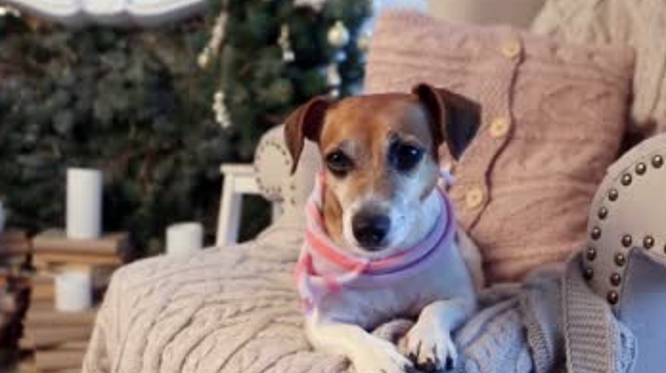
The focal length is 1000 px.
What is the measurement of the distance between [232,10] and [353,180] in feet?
4.46

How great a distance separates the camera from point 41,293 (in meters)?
2.52

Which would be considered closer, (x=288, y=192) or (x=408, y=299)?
(x=408, y=299)

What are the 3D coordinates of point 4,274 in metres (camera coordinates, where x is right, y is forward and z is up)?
(-0.86, 2.56, -0.23)

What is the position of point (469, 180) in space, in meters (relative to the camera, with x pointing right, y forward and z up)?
(0.20, 1.46, 0.01)

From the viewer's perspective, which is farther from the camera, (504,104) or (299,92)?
(299,92)

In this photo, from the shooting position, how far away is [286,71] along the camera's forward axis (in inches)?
90.0

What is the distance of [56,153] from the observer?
2.67m

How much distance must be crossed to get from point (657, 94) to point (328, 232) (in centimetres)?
66

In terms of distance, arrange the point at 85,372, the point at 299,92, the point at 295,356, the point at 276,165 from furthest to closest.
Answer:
the point at 299,92
the point at 276,165
the point at 85,372
the point at 295,356

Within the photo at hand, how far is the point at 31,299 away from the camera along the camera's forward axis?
253 centimetres

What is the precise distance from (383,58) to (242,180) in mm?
791

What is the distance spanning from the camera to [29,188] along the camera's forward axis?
2.67 meters

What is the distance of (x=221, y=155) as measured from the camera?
250 centimetres

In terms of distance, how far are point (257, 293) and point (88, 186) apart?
4.47ft

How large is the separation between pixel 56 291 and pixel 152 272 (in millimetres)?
1170

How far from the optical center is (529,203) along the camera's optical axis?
140cm

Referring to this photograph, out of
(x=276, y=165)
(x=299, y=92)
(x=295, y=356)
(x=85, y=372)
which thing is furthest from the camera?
(x=299, y=92)

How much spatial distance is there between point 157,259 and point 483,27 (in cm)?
62

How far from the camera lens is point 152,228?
2.66 metres

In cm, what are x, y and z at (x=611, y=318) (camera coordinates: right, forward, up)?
(28, 102, -13)

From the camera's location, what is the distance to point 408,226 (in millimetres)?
1079

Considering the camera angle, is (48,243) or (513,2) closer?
(513,2)
